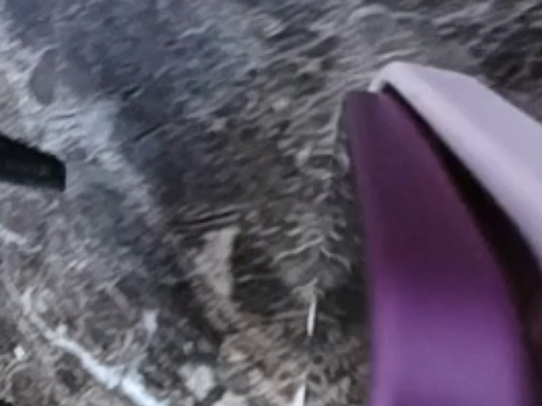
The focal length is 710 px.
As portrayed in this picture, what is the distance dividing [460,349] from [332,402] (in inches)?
3.12

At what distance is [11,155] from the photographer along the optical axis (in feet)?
0.368

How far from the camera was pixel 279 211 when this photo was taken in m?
0.134

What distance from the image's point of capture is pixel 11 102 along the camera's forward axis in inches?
8.21

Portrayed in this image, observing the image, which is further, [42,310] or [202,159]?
[42,310]

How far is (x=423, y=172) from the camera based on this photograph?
0.246 ft

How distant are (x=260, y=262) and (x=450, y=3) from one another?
62mm

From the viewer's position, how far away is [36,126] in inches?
7.82

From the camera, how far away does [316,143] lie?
127mm

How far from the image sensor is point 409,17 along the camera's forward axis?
0.367 feet

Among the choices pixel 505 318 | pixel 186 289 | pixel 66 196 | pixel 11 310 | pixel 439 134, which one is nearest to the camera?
pixel 505 318

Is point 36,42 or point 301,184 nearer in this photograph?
point 301,184

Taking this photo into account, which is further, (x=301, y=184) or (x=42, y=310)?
(x=42, y=310)

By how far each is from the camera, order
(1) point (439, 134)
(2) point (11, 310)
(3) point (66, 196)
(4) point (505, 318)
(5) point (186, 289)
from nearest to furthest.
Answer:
(4) point (505, 318) → (1) point (439, 134) → (5) point (186, 289) → (3) point (66, 196) → (2) point (11, 310)

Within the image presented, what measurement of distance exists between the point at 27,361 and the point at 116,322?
5.9 centimetres

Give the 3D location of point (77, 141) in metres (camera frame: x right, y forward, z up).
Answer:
(-0.051, 0.182, 0.017)

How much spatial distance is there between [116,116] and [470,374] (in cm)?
13.3

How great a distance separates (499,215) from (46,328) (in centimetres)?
16.7

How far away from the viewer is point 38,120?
0.647ft

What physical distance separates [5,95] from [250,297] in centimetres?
11.8

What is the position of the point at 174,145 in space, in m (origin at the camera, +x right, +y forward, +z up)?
(-0.021, 0.155, 0.013)

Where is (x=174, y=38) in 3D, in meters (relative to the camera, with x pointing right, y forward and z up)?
(-0.022, 0.153, 0.036)

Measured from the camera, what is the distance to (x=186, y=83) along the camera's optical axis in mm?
151
